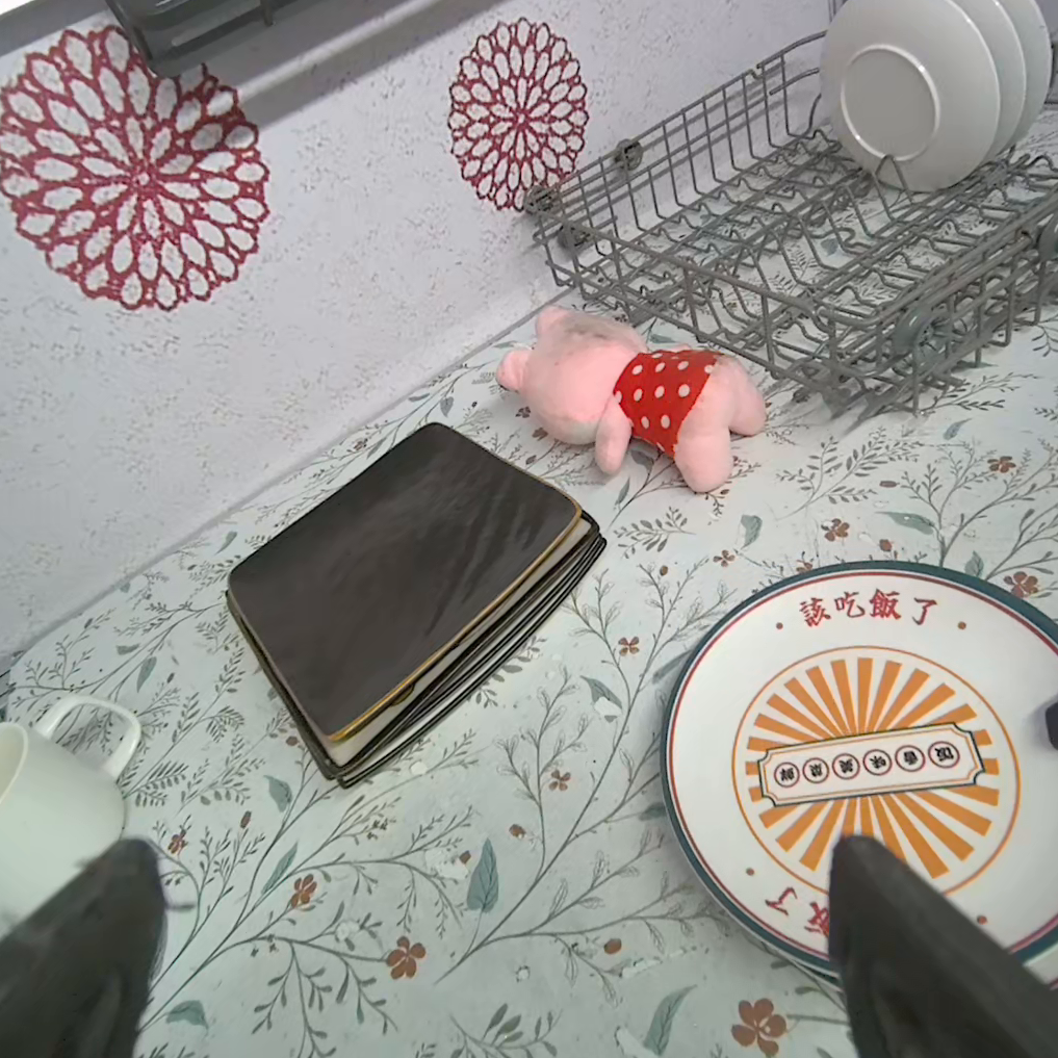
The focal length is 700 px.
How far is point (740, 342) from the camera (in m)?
0.606
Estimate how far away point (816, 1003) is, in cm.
27.7
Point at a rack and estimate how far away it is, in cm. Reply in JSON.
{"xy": [725, 230], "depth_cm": 75.1}
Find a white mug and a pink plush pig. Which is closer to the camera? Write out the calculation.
White mug: pixel (11, 815), depth ~ 39.0 cm
Pink plush pig: pixel (608, 390), depth ~ 52.3 cm
Comparison: 39.0 < 52.3
Answer: white mug
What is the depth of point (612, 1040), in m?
0.291
